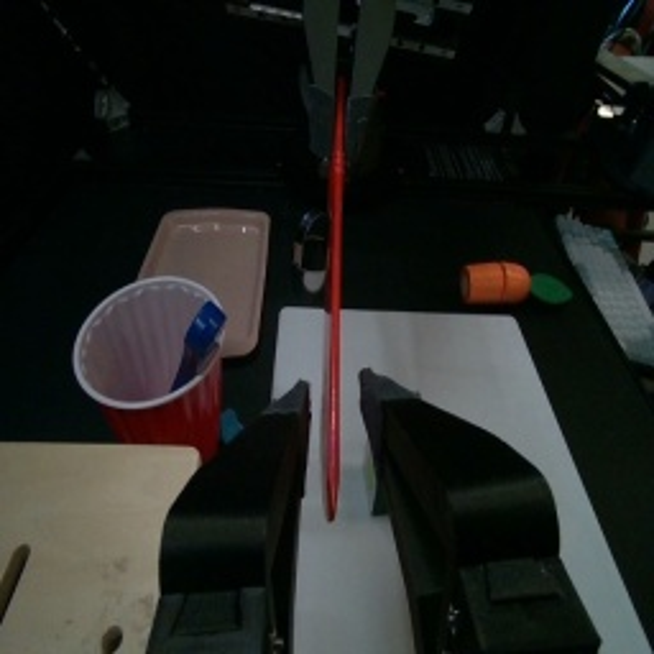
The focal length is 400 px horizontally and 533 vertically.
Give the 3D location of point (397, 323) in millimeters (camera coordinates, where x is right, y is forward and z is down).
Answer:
(86, 488, -10)

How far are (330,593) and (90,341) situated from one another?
22.3 centimetres

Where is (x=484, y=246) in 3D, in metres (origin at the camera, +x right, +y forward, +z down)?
(0.240, 0.603, -0.101)

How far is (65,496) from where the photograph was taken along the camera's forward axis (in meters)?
0.207

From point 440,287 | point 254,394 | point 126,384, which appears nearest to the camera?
point 126,384

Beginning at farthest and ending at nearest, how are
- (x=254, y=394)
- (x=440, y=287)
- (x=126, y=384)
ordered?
(x=440, y=287) > (x=254, y=394) > (x=126, y=384)

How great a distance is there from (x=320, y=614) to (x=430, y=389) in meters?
0.212

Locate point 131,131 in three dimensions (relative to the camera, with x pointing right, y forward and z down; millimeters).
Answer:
(-384, 765, -297)

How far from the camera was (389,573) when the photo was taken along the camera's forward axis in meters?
0.312

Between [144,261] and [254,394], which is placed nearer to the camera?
[254,394]

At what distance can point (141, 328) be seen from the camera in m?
0.318

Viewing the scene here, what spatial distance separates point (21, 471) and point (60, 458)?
1.9 centimetres

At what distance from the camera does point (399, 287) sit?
1.759 feet

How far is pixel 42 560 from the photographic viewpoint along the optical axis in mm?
185

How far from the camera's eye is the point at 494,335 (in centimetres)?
48.1

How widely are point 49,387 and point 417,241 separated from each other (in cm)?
49.4

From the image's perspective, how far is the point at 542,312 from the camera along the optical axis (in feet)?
1.699

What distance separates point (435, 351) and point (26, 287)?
0.521m

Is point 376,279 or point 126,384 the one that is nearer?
point 126,384

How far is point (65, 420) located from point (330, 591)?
29.2 cm

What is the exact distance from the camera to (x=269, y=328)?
0.477 metres

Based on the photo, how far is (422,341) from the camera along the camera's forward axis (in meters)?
0.471

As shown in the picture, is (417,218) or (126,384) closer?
(126,384)
